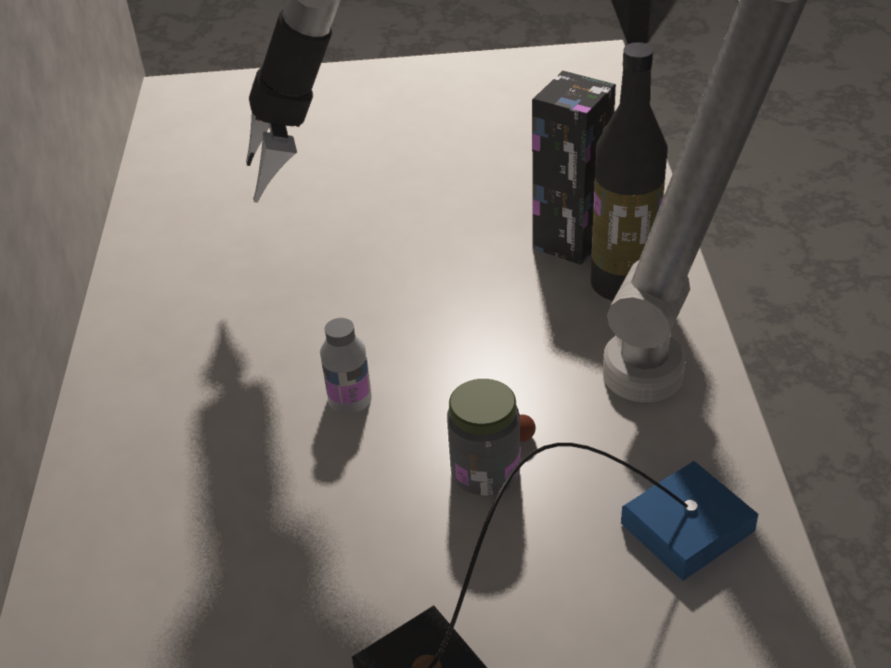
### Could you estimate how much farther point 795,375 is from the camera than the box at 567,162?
Around 3.0 feet, I think.

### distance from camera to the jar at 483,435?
I'd estimate 3.5 feet.

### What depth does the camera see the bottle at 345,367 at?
It's 3.9 feet away.

